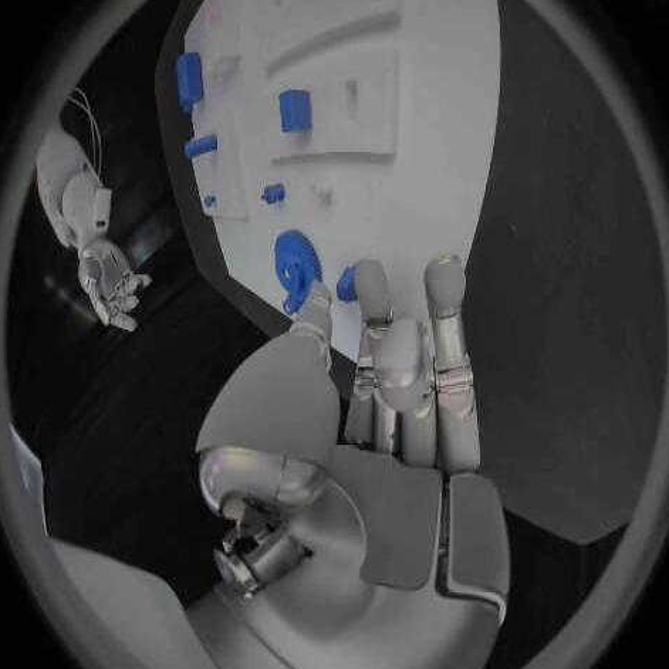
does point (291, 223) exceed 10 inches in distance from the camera No
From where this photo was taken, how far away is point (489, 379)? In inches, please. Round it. 5 inches
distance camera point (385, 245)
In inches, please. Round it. 5 inches
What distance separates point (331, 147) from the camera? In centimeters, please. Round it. 10 centimeters
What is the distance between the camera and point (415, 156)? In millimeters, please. 87 millimeters
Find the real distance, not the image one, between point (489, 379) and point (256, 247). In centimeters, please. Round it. 29 centimeters
